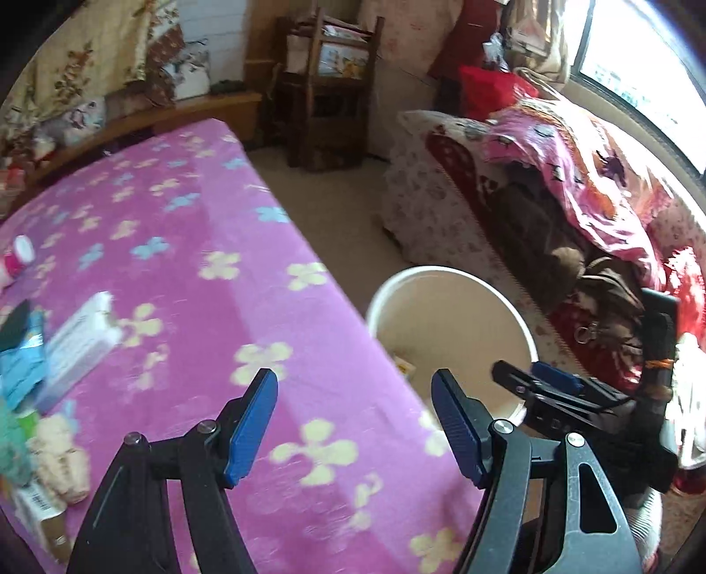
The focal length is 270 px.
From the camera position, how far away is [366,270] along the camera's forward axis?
884 millimetres

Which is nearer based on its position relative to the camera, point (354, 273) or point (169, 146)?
point (169, 146)

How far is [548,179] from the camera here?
399mm

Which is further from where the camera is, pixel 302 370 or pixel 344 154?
pixel 344 154

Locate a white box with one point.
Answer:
(77,340)

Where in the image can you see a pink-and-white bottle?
[16,261]

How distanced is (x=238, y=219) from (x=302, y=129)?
1.101 metres

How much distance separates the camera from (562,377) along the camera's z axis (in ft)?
0.605

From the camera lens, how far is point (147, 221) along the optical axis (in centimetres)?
24.7

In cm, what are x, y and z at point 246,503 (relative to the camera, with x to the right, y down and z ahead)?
(-6.2, 11.8, 11.9)

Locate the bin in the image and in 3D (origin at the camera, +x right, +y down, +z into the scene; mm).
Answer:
(525, 336), at (265, 50, 352)

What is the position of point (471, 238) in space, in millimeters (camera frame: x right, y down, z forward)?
(303, -166, 630)

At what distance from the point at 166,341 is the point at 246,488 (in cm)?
12.2

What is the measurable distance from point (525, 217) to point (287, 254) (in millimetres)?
483

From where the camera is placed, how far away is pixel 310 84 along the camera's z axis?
36.25 inches

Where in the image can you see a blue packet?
(20,367)

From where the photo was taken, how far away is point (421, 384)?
1.754ft

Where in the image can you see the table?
(185, 274)

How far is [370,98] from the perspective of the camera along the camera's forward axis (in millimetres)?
1143

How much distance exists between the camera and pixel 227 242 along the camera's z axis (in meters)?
0.246

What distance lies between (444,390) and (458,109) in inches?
58.91

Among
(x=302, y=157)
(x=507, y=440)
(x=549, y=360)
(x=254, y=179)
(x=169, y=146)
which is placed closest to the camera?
(x=507, y=440)
